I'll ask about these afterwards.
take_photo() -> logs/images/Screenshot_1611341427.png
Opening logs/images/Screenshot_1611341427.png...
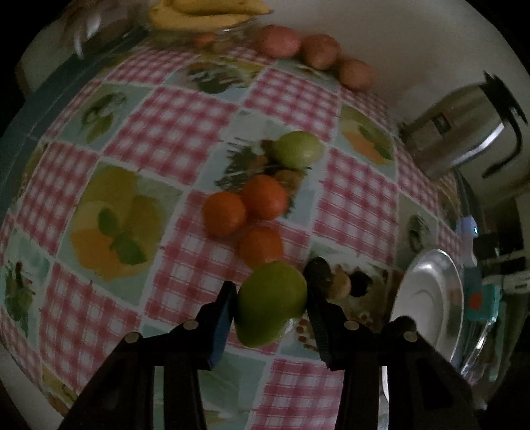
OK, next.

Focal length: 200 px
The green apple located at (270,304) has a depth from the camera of 96 mm.
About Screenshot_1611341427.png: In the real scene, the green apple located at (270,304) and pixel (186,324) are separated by 42 mm, point to point.
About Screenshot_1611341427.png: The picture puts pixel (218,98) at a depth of 209 mm.
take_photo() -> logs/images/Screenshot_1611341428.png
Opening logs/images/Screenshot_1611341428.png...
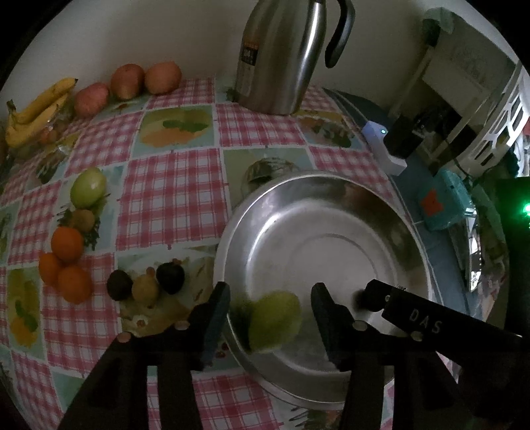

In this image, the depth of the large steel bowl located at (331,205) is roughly 224 mm.
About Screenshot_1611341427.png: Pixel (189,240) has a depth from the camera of 168 mm.
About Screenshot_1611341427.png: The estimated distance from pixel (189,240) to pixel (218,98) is 180 mm.
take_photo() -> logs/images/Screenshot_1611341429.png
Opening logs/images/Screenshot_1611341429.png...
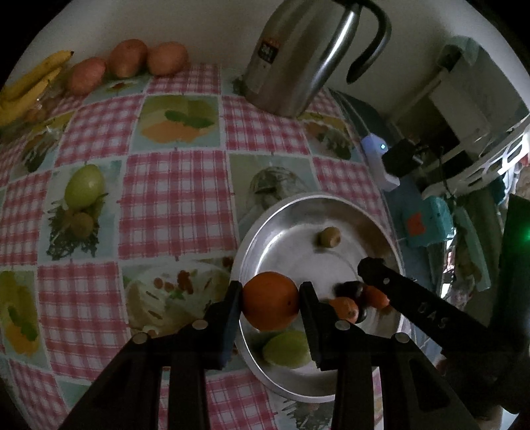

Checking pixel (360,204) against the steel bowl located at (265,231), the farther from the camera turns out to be pixel (360,204).
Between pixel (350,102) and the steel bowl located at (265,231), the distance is 443 mm.
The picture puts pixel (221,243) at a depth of 198 mm.
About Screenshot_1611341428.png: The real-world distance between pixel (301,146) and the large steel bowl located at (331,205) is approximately 104 mm.
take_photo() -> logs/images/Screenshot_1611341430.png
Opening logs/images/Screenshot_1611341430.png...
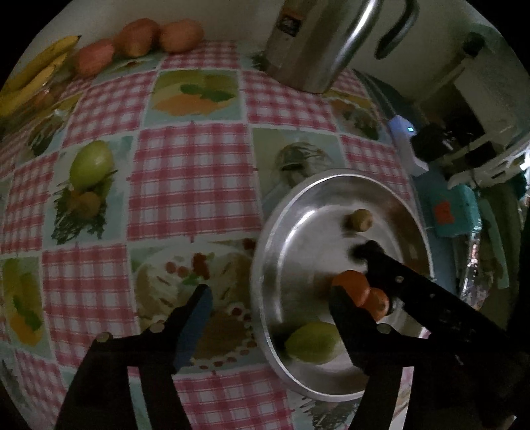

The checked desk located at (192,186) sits 173 mm from the camera.
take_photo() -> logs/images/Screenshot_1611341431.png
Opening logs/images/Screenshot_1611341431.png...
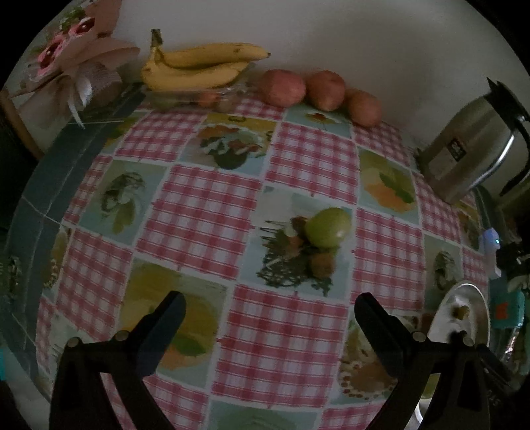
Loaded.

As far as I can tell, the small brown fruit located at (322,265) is 192 mm from the camera.
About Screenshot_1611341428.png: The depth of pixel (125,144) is 212 mm.
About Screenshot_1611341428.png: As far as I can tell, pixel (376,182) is 274 mm from the camera.
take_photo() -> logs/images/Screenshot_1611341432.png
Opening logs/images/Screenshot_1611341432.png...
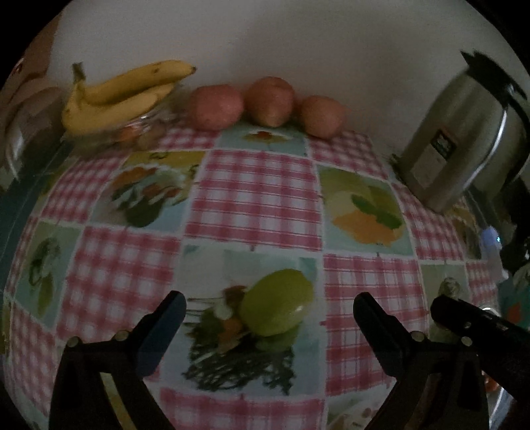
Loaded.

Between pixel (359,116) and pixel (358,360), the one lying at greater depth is pixel (359,116).
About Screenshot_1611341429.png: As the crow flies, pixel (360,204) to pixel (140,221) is 293 mm.
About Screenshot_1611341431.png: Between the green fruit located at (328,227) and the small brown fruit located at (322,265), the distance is 38 mm.
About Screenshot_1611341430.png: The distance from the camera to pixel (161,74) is 189 mm.
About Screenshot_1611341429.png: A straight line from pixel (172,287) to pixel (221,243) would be 65 mm long.
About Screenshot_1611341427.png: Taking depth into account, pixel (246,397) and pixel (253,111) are 310 mm apart.
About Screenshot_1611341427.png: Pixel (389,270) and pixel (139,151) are 318 mm apart.
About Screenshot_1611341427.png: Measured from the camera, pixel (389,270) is 217 mm away.
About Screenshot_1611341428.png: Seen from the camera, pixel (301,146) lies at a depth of 269 mm.
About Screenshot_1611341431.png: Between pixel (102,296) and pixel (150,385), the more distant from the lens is pixel (102,296).
